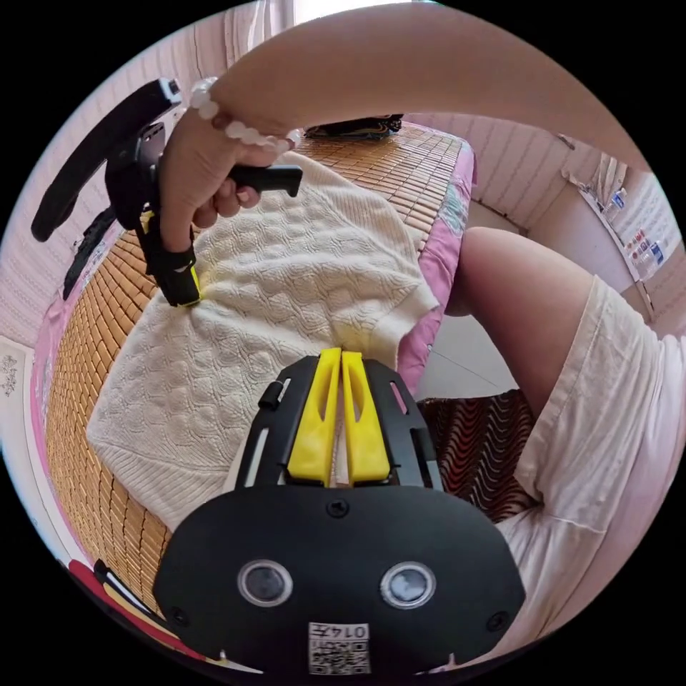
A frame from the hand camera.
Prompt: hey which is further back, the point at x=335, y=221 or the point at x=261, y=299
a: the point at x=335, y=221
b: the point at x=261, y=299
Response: a

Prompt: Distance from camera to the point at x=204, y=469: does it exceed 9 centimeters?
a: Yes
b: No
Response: a

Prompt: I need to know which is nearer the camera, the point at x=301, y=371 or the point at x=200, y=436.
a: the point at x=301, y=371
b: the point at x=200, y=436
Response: a

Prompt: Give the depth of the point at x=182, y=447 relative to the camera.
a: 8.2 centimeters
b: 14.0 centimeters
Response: b

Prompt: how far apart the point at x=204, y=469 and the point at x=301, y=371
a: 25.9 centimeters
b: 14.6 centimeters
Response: b

